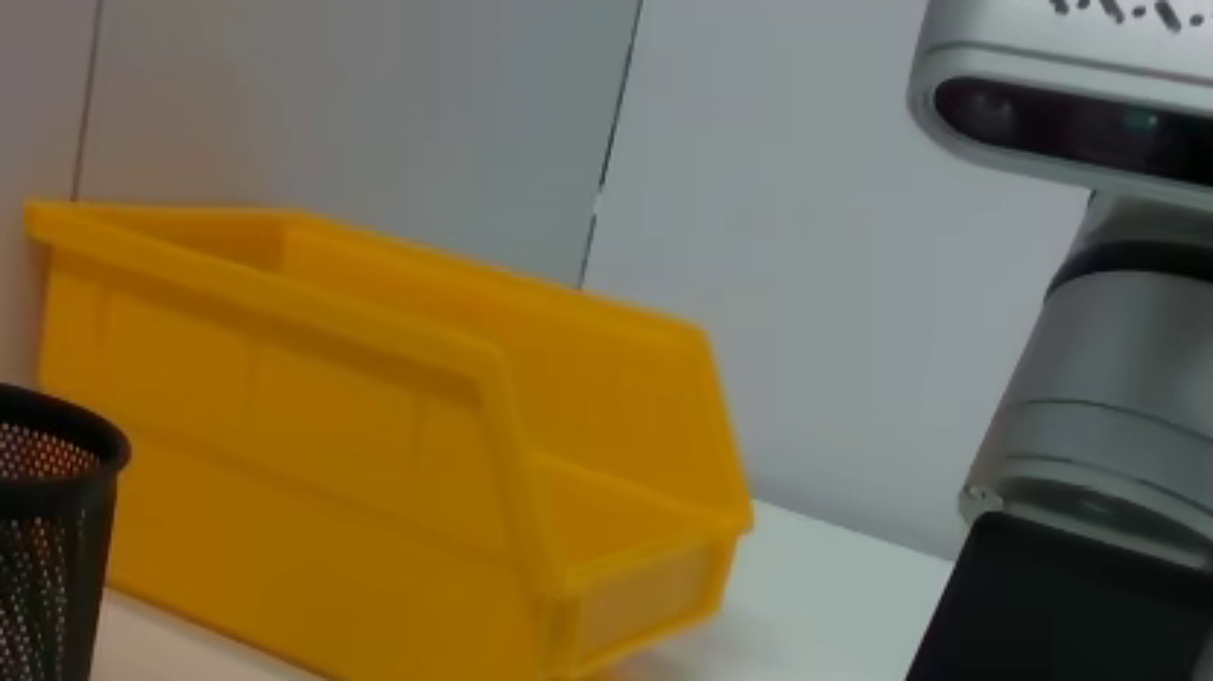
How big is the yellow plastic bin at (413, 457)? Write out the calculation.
Actual span ≈ 23.7 cm
Edges: (36, 372), (728, 567)
Span in the image = sqrt((728 - 36)^2 + (567 - 372)^2) = 719 px
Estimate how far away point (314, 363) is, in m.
0.527
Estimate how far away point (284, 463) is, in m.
0.541
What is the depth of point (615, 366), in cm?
61.9
